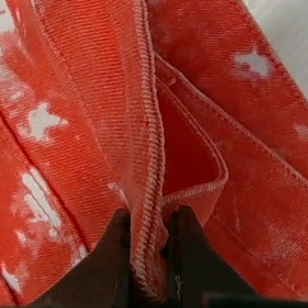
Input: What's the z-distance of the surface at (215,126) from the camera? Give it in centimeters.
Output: 19.4 cm
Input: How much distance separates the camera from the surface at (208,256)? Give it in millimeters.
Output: 104 mm
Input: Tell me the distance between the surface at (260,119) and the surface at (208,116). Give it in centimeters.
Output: 2.1 cm
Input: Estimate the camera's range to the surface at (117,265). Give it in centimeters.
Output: 10.0 cm
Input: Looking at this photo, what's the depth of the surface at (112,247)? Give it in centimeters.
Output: 11.1 cm
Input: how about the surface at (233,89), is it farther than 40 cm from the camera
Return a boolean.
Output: false
